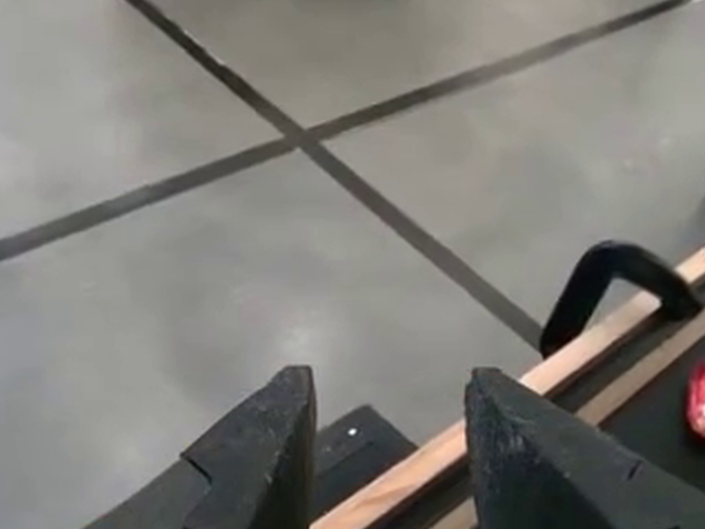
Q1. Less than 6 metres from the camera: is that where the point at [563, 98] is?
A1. Yes

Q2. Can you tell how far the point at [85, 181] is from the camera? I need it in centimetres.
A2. I'd estimate 201.0 centimetres.

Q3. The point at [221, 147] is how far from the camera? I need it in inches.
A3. Depth: 86.3 inches.

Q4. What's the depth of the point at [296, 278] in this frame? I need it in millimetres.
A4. Close to 1823 millimetres.

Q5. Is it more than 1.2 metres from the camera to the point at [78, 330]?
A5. Yes

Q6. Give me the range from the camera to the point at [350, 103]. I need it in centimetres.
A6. About 247.4 centimetres.

